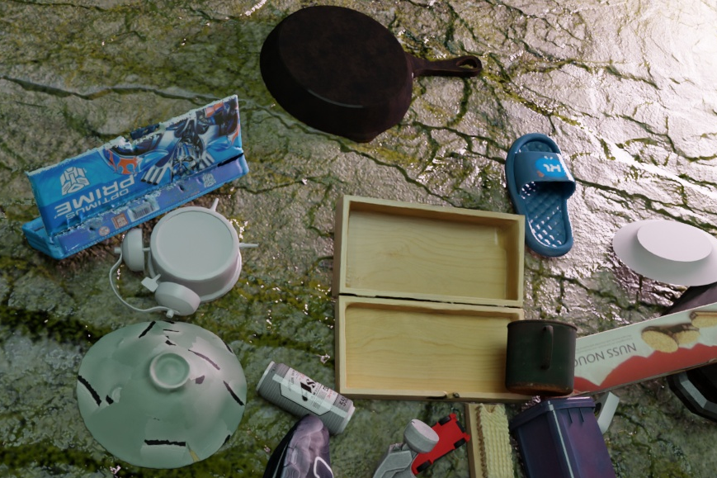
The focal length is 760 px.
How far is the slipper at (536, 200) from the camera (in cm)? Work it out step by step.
Opposite edges: (523, 135), (565, 254)
Actual size across the view ~ 18.5 cm
Size in pixels = sqrt((565 - 523)**2 + (254 - 135)**2) = 126 px
Distance from the camera = focal length * actual size / size in pixels = 760 * 18.5 / 126 = 111.6 cm
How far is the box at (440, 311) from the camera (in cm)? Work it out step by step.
Opposite edges: (426, 204), (426, 399)
Actual size across the view ~ 24.5 cm
Size in pixels = 399 - 204 = 195 px
Distance from the camera = focal length * actual size / size in pixels = 760 * 24.5 / 195 = 95.5 cm
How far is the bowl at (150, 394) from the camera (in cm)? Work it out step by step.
Opposite edges: (75, 394), (246, 394)
Actual size across the view ~ 17.9 cm
Size in pixels = 246 - 75 = 171 px
Distance from the camera = focal length * actual size / size in pixels = 760 * 17.9 / 171 = 79.6 cm
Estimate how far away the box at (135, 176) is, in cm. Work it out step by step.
Opposite edges: (22, 226), (242, 138)
Actual size across the view ~ 26.3 cm
Size in pixels = sqrt((242 - 22)**2 + (226 - 138)**2) = 237 px
Distance from the camera = focal length * actual size / size in pixels = 760 * 26.3 / 237 = 84.3 cm
